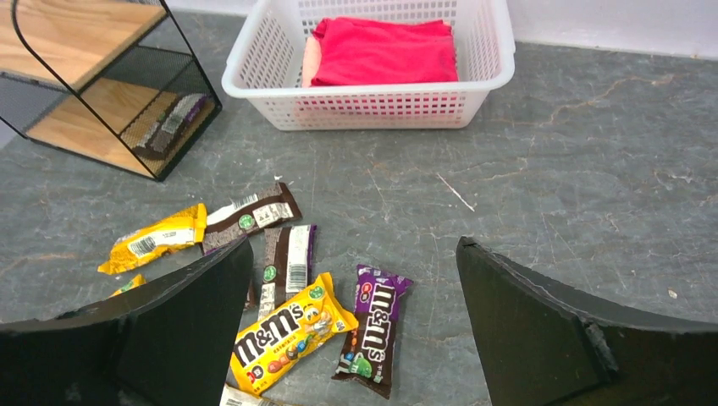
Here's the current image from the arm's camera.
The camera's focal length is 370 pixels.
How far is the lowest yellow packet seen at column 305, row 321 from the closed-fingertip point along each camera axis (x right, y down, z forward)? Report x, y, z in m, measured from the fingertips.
[-0.048, 0.097, 0.203]
